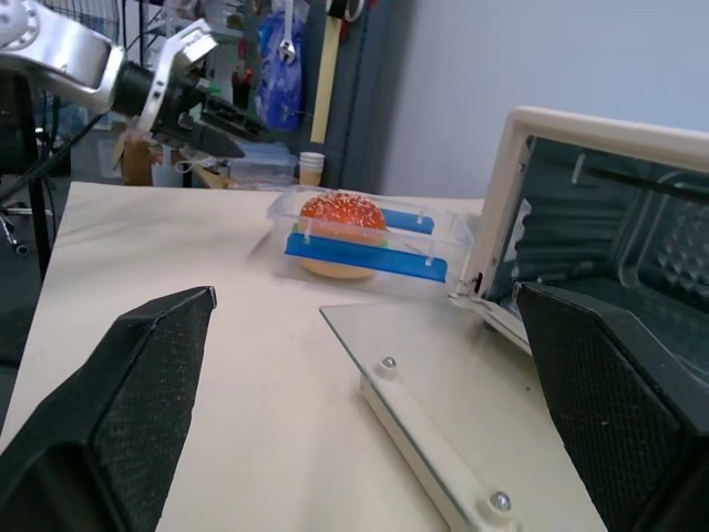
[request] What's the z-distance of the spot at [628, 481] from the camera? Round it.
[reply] 0.06 meters
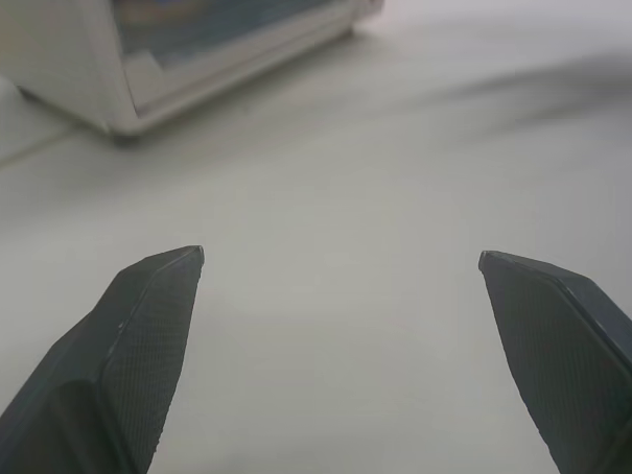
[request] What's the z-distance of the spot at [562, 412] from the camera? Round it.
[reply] 0.07 meters
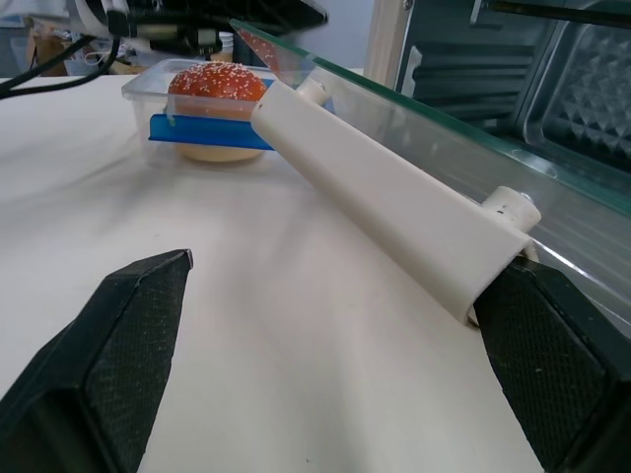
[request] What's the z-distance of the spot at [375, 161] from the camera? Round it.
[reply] 0.11 meters
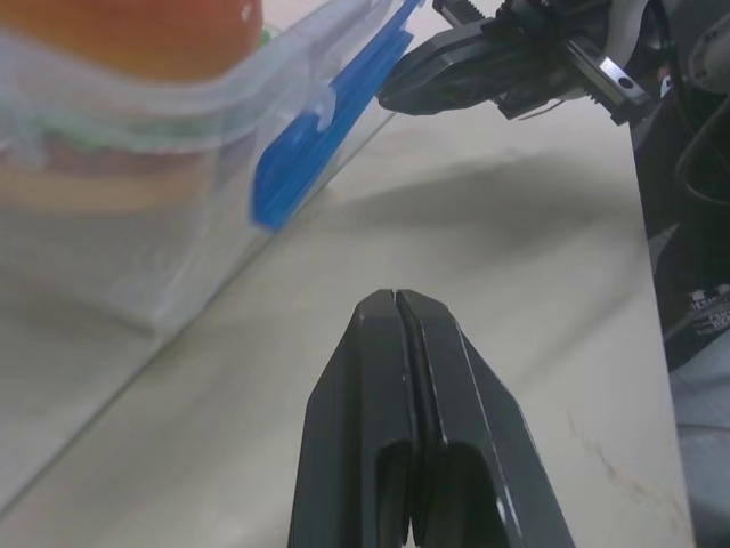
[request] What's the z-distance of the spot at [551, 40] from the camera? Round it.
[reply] 0.19 meters
